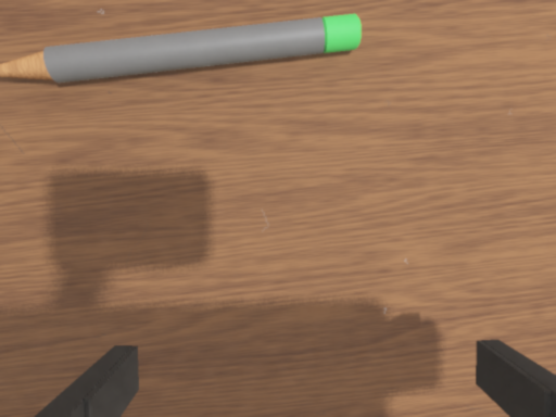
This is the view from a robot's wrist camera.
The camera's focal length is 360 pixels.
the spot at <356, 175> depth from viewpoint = 148 millimetres
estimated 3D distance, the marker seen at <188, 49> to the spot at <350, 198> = 84 millimetres
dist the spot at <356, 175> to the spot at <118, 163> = 96 millimetres
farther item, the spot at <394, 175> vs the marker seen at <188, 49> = the spot at <394, 175>
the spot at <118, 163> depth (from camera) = 141 millimetres
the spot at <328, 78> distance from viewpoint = 143 millimetres
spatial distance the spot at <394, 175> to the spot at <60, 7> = 145 millimetres
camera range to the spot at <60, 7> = 135 millimetres
